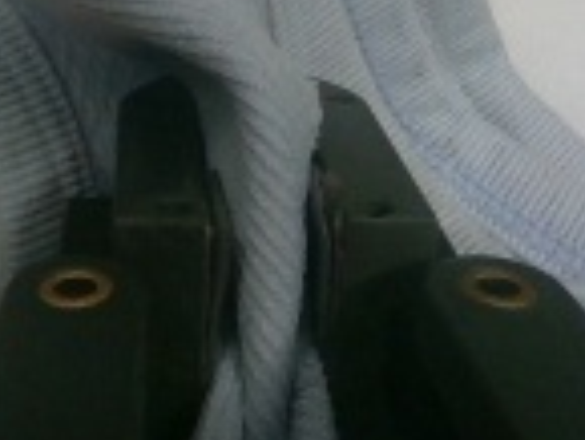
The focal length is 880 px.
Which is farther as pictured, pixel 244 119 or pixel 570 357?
pixel 244 119

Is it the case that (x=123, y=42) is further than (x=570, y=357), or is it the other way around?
(x=123, y=42)

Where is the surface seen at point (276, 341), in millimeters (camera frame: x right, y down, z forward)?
(-2, 12, 90)

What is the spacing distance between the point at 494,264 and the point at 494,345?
0.47 inches

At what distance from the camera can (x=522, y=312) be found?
0.247ft

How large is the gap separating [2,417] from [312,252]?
41 millimetres

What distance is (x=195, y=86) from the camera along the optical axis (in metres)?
0.099

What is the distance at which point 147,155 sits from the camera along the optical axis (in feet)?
0.295

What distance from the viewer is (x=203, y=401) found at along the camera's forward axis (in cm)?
8.7

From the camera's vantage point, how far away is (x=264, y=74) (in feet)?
0.303

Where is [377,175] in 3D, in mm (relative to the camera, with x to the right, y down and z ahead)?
(8, -5, 92)

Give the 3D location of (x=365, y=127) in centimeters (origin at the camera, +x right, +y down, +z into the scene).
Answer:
(0.8, -1.1, 10.1)

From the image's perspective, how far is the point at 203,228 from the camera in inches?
3.20

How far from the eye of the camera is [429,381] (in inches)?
2.94

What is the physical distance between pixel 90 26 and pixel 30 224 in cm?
2.7

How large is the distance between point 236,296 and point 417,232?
0.066 feet

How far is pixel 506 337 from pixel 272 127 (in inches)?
1.28

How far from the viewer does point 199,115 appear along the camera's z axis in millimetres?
98

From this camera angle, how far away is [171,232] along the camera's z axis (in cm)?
8.1

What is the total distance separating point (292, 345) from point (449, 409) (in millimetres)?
24
